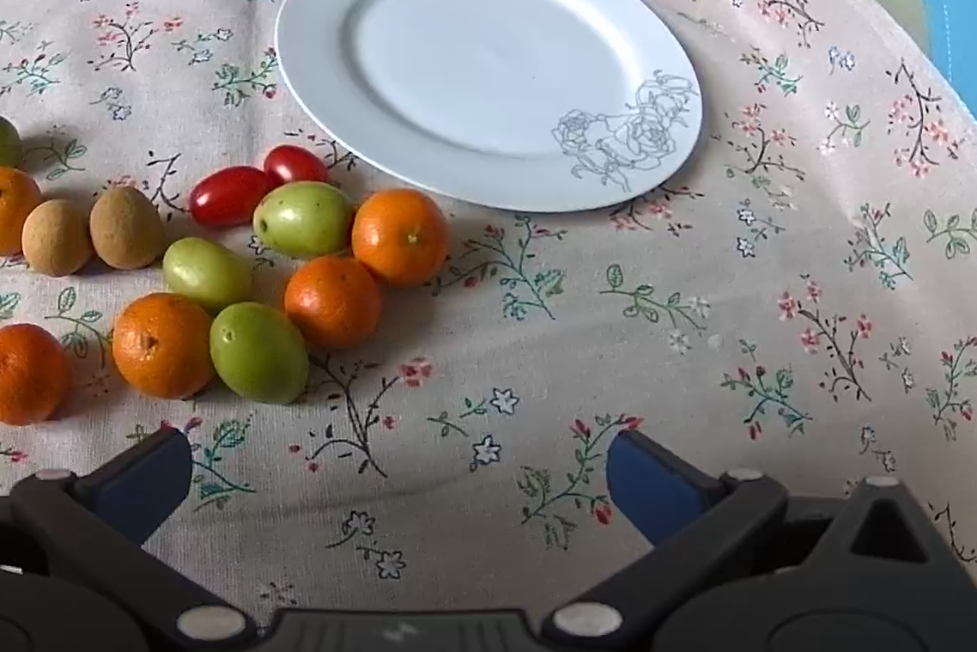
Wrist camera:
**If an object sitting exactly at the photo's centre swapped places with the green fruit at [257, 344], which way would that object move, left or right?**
Left.

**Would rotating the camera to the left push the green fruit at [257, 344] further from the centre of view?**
No.

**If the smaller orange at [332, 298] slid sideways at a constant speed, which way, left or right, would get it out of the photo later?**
Right.

